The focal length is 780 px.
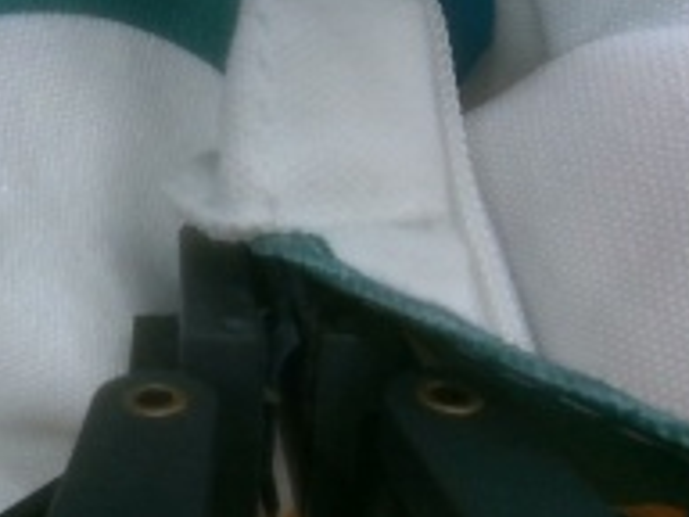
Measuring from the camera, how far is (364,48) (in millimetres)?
89

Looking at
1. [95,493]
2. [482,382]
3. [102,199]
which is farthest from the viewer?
[102,199]

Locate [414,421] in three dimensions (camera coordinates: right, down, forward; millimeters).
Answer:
(6, 14, 72)

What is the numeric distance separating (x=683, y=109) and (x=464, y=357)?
0.034 metres

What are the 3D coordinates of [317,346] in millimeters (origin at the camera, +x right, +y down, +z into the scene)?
(-3, 9, 80)

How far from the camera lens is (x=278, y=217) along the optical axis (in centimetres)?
8.3

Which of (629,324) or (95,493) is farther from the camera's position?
(629,324)

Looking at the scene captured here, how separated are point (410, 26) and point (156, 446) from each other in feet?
0.180

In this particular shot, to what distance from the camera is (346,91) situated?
8.7 cm

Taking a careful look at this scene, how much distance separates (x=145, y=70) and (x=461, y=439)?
0.292 ft

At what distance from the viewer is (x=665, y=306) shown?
0.086 m

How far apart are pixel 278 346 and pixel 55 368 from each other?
34 mm

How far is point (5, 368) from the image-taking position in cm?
10.0

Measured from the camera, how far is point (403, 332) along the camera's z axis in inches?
3.27

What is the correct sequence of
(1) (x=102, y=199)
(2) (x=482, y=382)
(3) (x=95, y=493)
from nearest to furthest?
1. (3) (x=95, y=493)
2. (2) (x=482, y=382)
3. (1) (x=102, y=199)

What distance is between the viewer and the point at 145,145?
0.407 feet

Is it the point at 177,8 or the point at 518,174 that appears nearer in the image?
the point at 518,174

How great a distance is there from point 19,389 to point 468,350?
0.197 feet

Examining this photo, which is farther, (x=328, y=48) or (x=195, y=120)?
(x=195, y=120)

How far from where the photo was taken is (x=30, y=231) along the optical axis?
10.7cm

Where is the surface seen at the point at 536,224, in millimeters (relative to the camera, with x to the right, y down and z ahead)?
(21, -4, 94)

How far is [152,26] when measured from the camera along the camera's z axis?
0.136m
